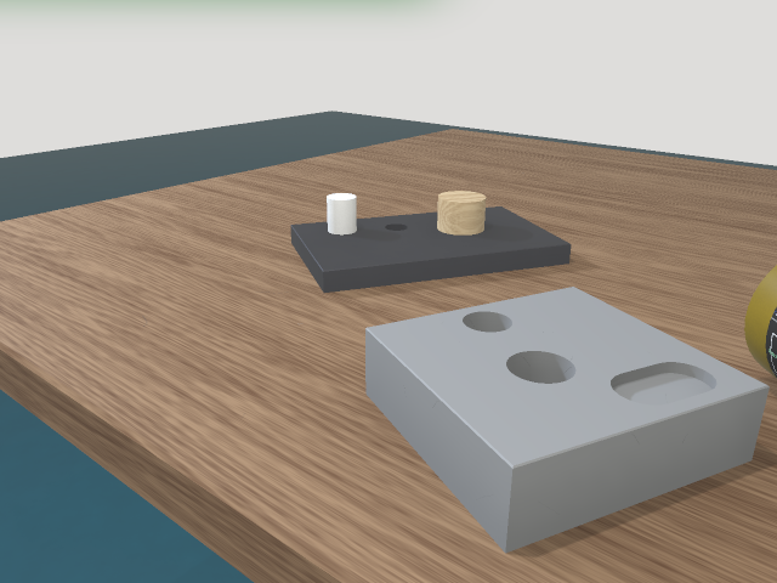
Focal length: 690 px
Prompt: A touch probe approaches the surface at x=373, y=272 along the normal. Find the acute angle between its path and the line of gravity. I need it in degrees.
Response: 89

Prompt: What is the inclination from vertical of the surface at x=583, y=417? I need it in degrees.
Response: 90

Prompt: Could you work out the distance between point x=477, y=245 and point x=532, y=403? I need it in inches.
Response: 8.3

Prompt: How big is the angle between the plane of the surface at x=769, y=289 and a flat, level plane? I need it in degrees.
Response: 65

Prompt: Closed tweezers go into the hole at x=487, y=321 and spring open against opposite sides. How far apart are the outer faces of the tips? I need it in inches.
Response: 0.8

